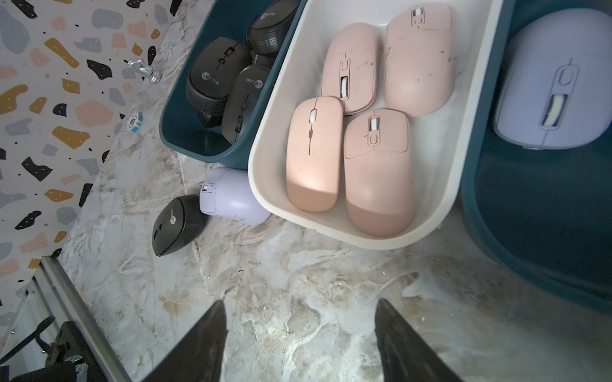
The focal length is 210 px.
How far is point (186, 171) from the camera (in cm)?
33.8
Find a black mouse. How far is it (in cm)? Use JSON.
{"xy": [177, 225], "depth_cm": 27.1}
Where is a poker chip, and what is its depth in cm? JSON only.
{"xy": [134, 121], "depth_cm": 44.1}
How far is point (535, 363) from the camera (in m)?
0.138
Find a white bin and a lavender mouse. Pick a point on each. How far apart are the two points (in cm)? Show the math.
White bin: pixel (264, 159), depth ≈ 20.7 cm
Lavender mouse: pixel (231, 200), depth ≈ 23.7 cm
Difference across the image ≈ 5.7 cm
Depth difference = 23.7 − 20.7 = 3.0 cm
Distance = √(difference across the image² + depth difference²) = √(5.7² + 3.0²) = 6.4 cm
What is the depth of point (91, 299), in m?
0.358
